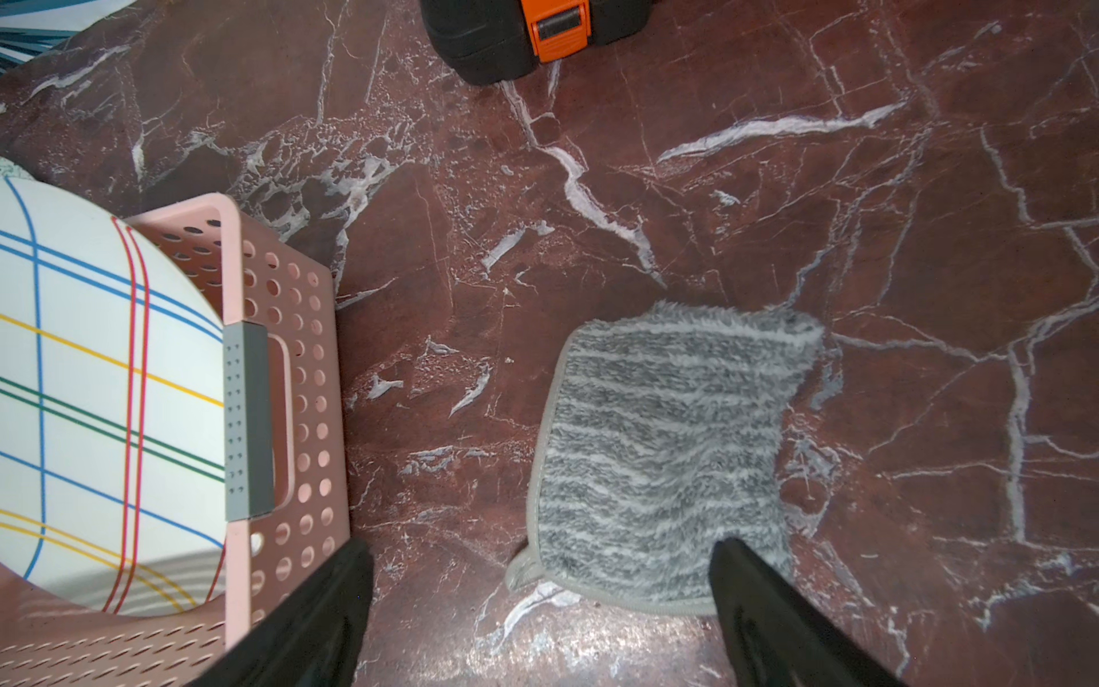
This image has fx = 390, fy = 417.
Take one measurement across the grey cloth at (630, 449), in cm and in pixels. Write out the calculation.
Actual size ≈ 11.3 cm
Opposite edges: (538, 437), (775, 468)
Size in pixels = sqrt((775 - 538)^2 + (468 - 437)^2) = 239 px
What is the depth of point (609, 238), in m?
0.233
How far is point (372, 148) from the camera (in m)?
0.278
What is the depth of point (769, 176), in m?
0.220
